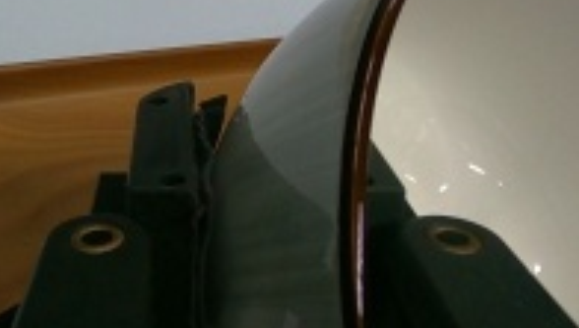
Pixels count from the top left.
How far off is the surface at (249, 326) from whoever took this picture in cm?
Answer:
Around 8.5 cm.
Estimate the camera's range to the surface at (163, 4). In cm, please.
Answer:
Around 26.2 cm.
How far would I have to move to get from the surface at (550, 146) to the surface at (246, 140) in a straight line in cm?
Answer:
Around 11.9 cm.
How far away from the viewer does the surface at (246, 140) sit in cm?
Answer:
Around 9.5 cm.
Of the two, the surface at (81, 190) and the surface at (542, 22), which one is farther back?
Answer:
The surface at (81, 190).
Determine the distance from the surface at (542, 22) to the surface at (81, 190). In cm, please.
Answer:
Around 13.8 cm.
